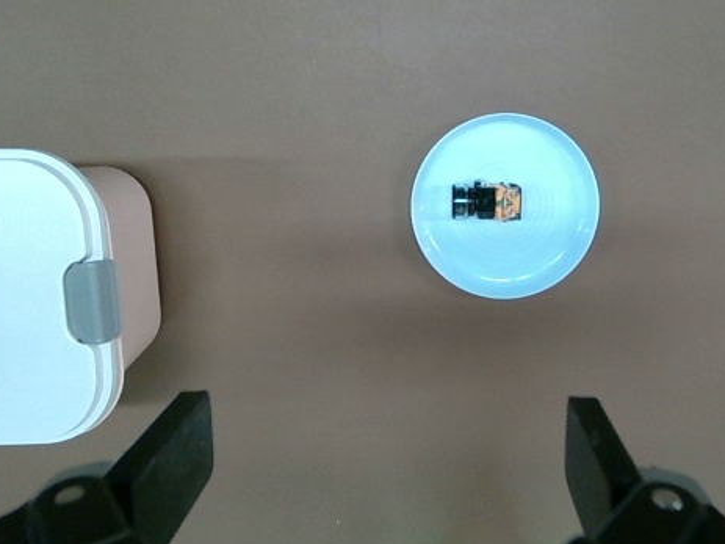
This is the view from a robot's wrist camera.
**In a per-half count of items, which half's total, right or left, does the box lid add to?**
left

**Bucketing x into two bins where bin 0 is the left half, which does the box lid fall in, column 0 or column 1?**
column 0

